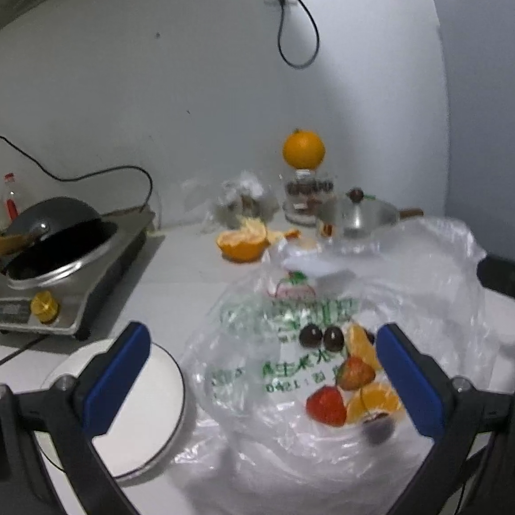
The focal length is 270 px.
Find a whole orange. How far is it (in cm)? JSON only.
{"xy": [303, 149], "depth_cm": 54.5}
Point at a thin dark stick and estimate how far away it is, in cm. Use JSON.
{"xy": [38, 340], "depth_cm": 32.1}
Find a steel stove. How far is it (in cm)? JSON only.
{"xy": [71, 288], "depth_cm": 31.7}
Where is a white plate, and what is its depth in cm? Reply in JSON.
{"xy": [147, 420], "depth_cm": 20.9}
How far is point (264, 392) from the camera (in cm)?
24.6
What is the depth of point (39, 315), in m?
0.252
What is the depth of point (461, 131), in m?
0.471
